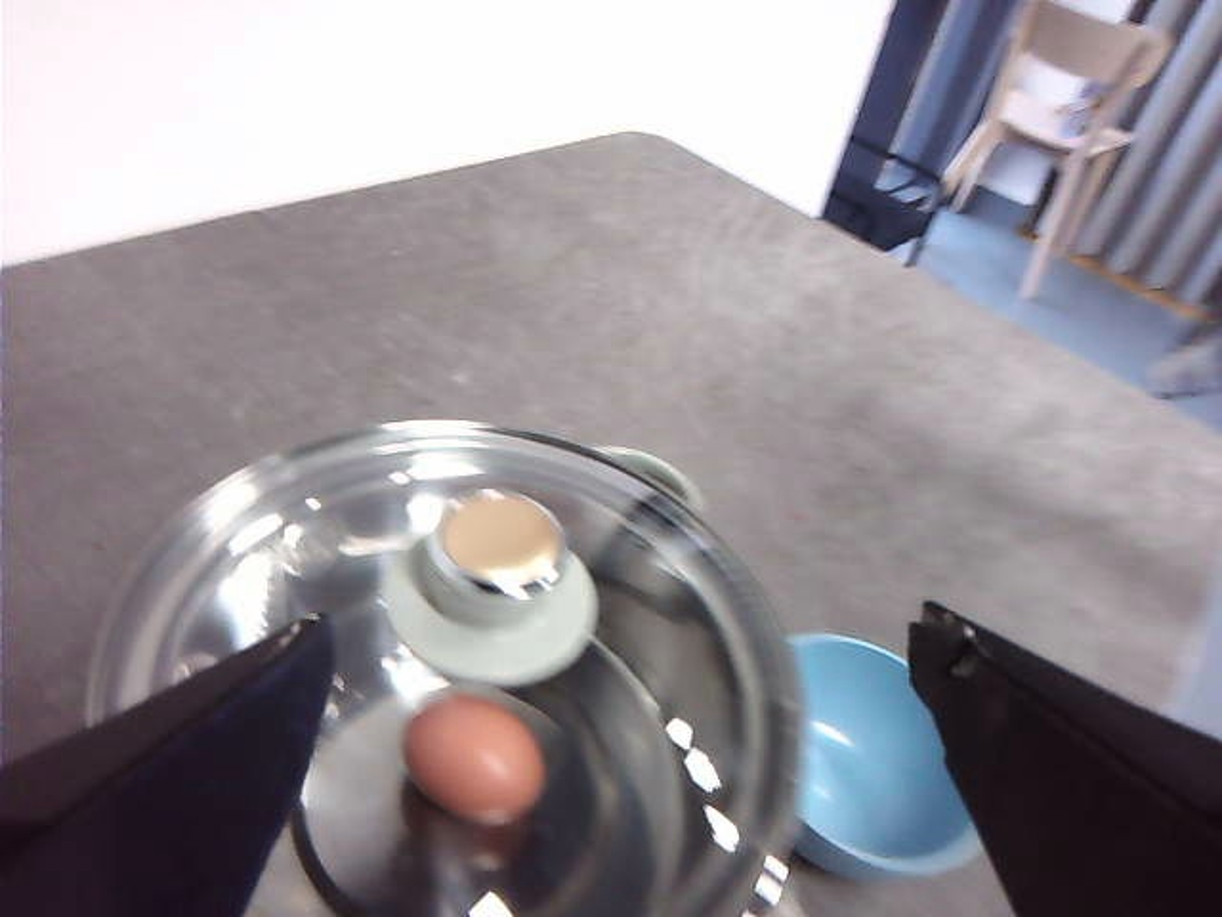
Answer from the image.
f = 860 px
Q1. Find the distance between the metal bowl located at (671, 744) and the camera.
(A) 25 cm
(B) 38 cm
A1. (B) 38 cm

